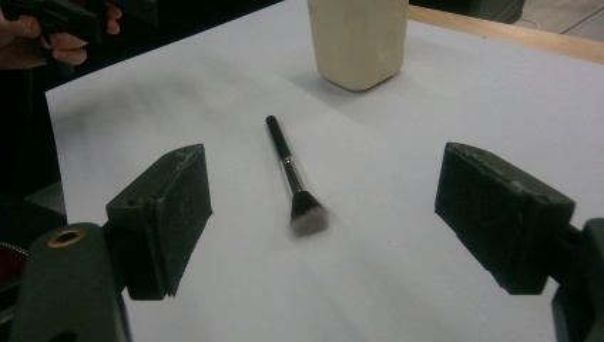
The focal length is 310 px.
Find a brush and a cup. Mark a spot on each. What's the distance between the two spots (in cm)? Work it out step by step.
Brush: at (289, 175), depth ≈ 25.3 cm
Cup: at (359, 39), depth ≈ 29.5 cm
Difference in the image plane ≈ 14.5 cm
Depth difference = 29.5 - 25.3 = 4.2 cm
Total distance = √(difference in the image plane² + depth difference²) = √(14.5² + 4.2²) = 15.1 cm
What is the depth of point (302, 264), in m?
0.203
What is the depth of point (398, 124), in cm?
29.2
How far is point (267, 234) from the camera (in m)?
0.225
